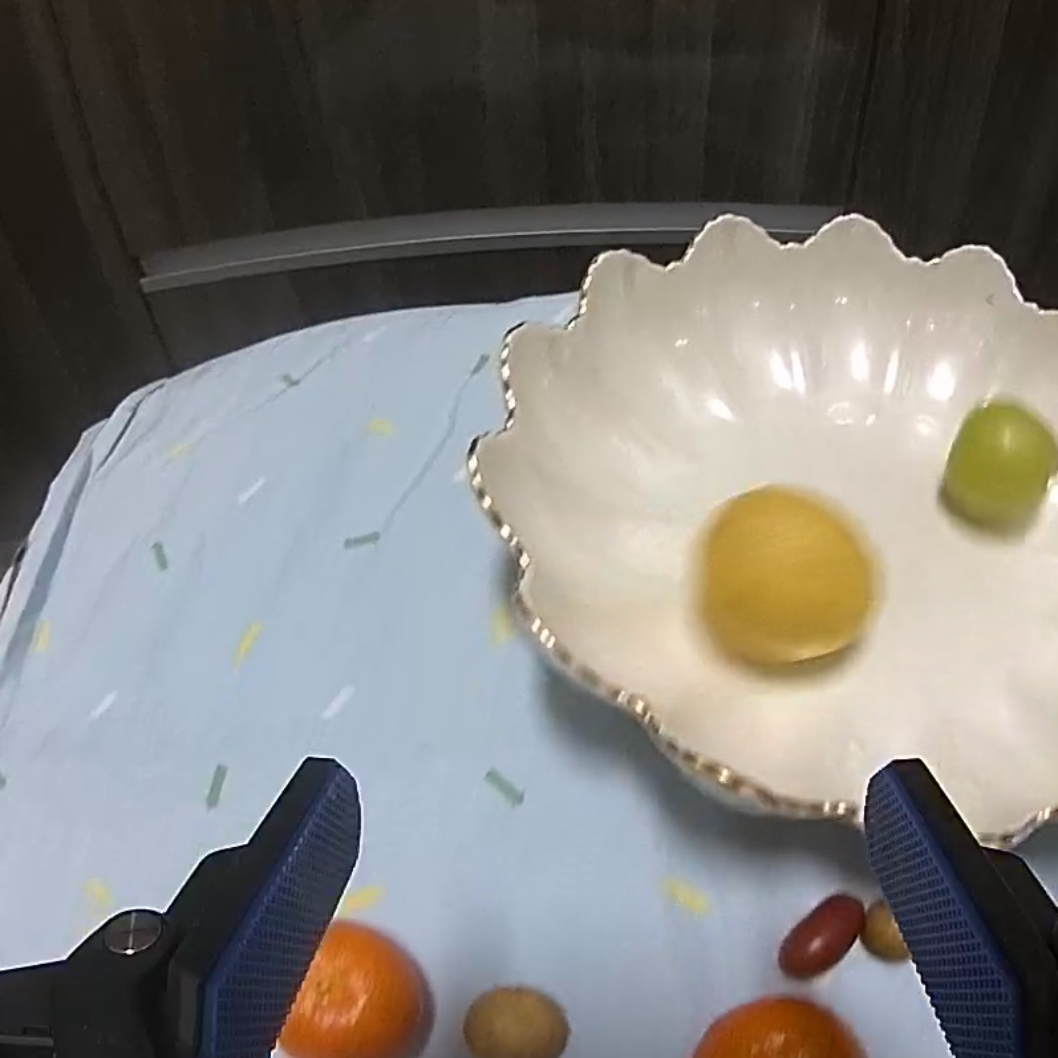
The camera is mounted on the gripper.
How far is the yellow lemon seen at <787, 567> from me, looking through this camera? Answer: The yellow lemon seen at <787, 567> sits 23.8 cm from the camera.
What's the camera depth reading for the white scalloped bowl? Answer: Looking through the camera, the white scalloped bowl is about 26.8 cm away.
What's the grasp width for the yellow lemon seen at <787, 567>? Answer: Side to side, the width of the yellow lemon seen at <787, 567> is about 5.5 cm.
